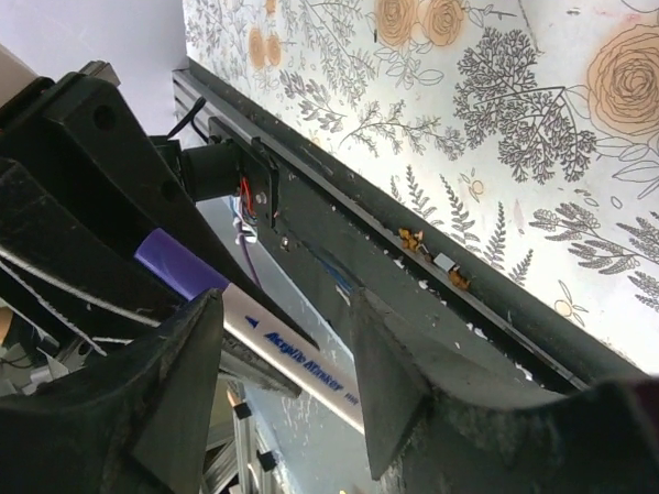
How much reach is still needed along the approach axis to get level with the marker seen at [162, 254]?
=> 10 mm
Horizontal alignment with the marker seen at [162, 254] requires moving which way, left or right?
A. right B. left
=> B.
